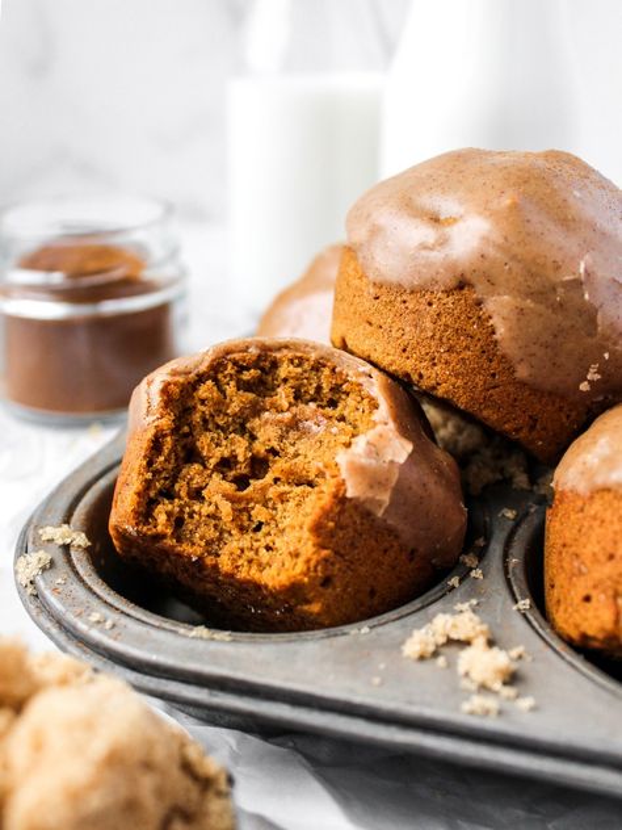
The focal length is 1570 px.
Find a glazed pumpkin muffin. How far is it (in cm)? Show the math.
Location: (284, 487)
Edge pixels: (126, 451), (462, 529)
Size in pixels = sqrt((462 - 126)^2 + (529 - 451)^2) = 345 px
Physical size: about 7.3 cm
Depth = focal length * physical size / size in pixels = 1570 * 7.3 / 345 = 33.2 cm
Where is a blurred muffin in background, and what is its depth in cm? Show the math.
Location: (306, 302)
Edge pixels: (281, 336), (343, 246)
Size in pixels = sqrt((343 - 281)^2 + (336 - 246)^2) = 109 px
Physical size: about 2.7 cm
Depth = focal length * physical size / size in pixels = 1570 * 2.7 / 109 = 38.9 cm
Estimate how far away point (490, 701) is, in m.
0.29
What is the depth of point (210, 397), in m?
0.34
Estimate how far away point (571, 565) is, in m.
0.32
